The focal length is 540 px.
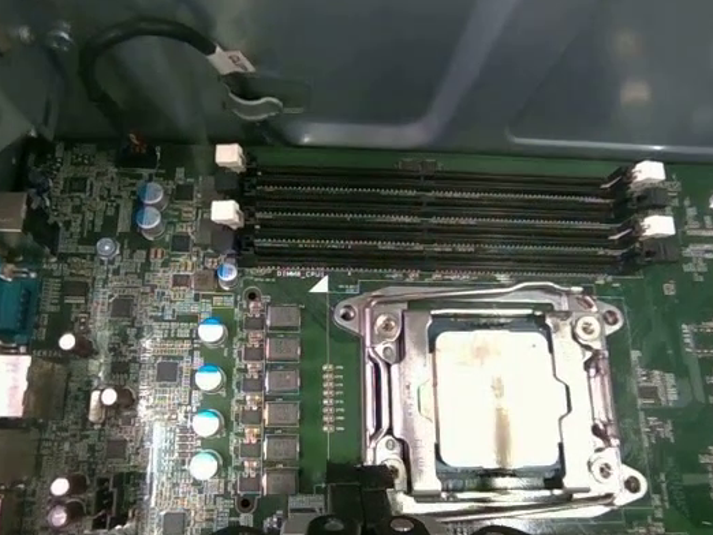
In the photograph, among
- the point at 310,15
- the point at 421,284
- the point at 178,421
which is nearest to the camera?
the point at 310,15

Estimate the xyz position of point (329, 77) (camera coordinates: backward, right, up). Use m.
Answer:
(-0.174, -0.009, 0.061)

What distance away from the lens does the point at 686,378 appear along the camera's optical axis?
197 mm

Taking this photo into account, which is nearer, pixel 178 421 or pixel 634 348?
pixel 178 421

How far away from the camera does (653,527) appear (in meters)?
0.181

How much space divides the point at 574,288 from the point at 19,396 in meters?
0.181

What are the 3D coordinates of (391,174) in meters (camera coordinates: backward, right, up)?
(-0.202, 0.013, 0.035)

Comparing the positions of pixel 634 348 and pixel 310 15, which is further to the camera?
pixel 634 348

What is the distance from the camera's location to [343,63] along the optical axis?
0.167 meters

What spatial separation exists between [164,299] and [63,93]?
0.072 m

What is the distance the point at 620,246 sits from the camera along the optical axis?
0.665 feet

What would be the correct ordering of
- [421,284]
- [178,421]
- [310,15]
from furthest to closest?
[421,284] → [178,421] → [310,15]

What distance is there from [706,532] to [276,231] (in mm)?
177

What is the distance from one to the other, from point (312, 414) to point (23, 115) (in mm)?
121

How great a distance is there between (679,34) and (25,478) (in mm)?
229

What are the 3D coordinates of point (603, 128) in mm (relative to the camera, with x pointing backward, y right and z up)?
(-201, 89, 50)

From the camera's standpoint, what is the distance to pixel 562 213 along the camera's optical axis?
206mm

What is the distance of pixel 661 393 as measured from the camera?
0.194 metres

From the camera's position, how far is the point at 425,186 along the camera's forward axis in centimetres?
20.3

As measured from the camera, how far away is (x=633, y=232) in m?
0.198

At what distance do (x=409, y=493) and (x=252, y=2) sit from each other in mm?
151

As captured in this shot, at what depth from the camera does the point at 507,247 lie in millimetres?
201

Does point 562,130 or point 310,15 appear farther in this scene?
point 562,130
